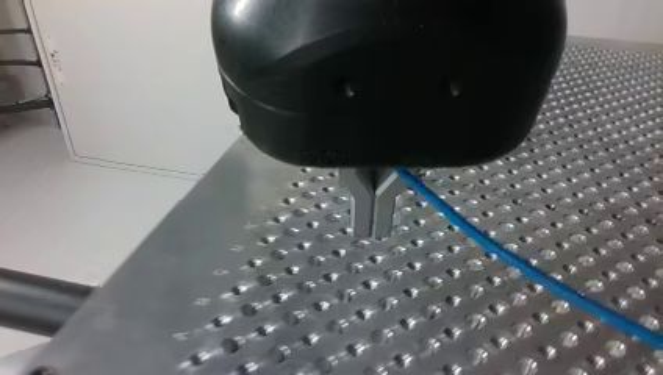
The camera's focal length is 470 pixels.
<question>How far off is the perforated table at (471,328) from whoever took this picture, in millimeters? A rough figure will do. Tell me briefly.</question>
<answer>Roughly 212 millimetres from the viewpoint.</answer>
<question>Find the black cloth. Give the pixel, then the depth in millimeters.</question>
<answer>I don't see any black cloth in this image.</answer>
